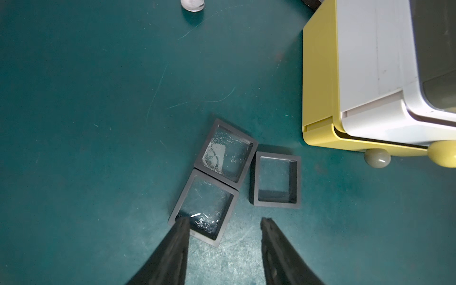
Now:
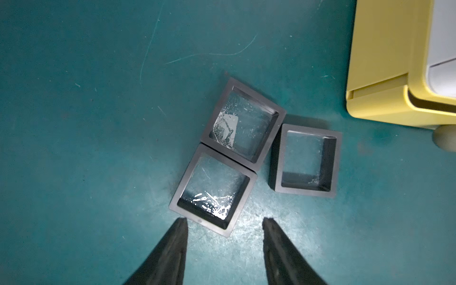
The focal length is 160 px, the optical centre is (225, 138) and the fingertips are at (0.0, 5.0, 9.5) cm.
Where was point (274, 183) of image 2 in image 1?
[253, 198]
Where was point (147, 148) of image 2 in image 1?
[150, 174]
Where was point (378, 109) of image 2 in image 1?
[322, 139]
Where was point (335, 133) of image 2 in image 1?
[295, 157]
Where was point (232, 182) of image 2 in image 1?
[220, 200]
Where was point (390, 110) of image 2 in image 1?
[329, 139]
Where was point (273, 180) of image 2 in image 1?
[251, 196]
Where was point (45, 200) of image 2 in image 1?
[55, 223]
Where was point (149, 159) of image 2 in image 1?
[151, 184]
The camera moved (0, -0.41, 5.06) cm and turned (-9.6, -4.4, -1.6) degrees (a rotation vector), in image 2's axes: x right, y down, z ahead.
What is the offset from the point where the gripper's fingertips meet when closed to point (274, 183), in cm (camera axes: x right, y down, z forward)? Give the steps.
In image 1: (253, 198)
Lens distortion: small, but non-square pixels can throw off triangulation
Depth by eye ≈ 17.0 cm
Right of the camera ≈ 5.2 cm
Down from the camera ≈ 4.5 cm
From the fingertips = (right, down, depth) - fingertips = (5.2, 4.5, 17.0) - (0.0, 5.0, 9.5) = (5.2, -0.5, 7.5) cm
Between the fingers? no
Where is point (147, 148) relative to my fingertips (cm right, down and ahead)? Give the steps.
In image 1: (150, 174)
Lens distortion: small
With the camera's turn undone = (150, 174) rotated by (9.6, 4.4, 1.6) degrees = (165, 144)
Disparity in x = 165 - 147 = 18 px
Pixels from centre = 165 - 225 = -60 px
Depth = (focal length * move right - pixels from centre * move ahead) / disparity = (160 * 0 - (-60) * 5.06) / 18 = (0 - (-303.6)) / 18 = 303.6 / 18 = 16.9 cm
Right of the camera ≈ -8.3 cm
Down from the camera ≈ 0.9 cm
From the fingertips = (right, down, depth) - fingertips = (-8.3, 0.9, 16.9) - (0.0, 5.0, 9.5) = (-8.3, -4.1, 7.4) cm
Between the fingers? no
